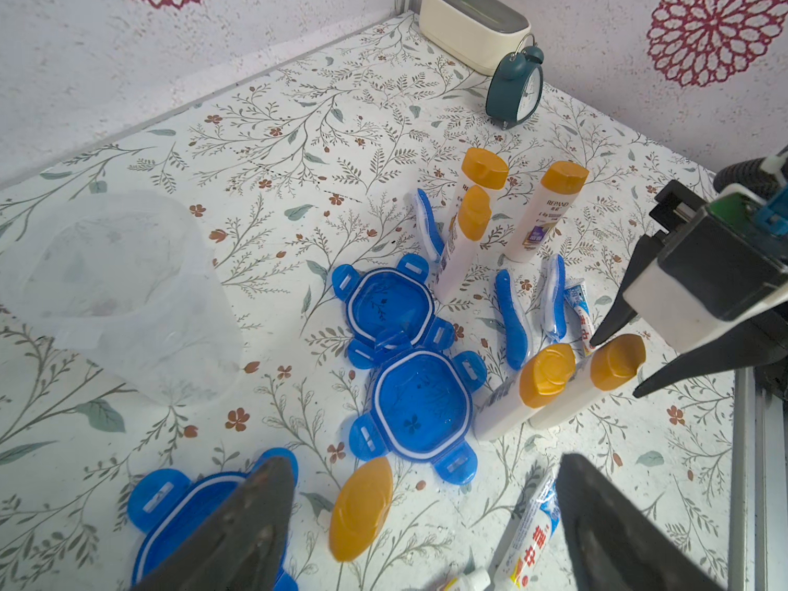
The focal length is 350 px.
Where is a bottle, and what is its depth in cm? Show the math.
Pixel: (562, 182)
Edge pixels: (515, 261), (573, 162)
Size in the image = √((573 − 515)² + (261 − 162)²) = 115 px
True size ≈ 11.6 cm
Depth = focal length × true size / size in the image = 350 × 11.6 / 115 = 35.3 cm
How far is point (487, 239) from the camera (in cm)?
41.4
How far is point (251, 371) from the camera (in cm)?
28.4
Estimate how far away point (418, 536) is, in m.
0.25
